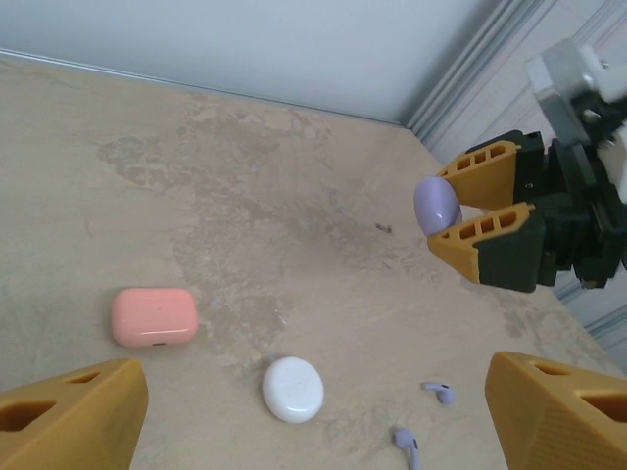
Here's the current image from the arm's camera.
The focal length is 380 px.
Judging by depth only, is the spot at column 58, row 339 nearer to the viewer than the spot at column 96, row 109? (Y/N) Y
Which of the round white case @ column 292, row 390 and the spot at column 341, row 339 is at the front, depth-wise? the round white case @ column 292, row 390
The spot at column 405, row 52 nearer to the lens than the spot at column 16, row 17? (Y/N) N
Where along the depth axis is the spot at column 598, row 297, counting from the camera? 67.1 cm
what is distance of the spot at column 63, row 303 to the camera 27.0 cm
Let me check the distance from the round white case @ column 292, row 390 to the spot at column 341, row 339. 9.4 cm
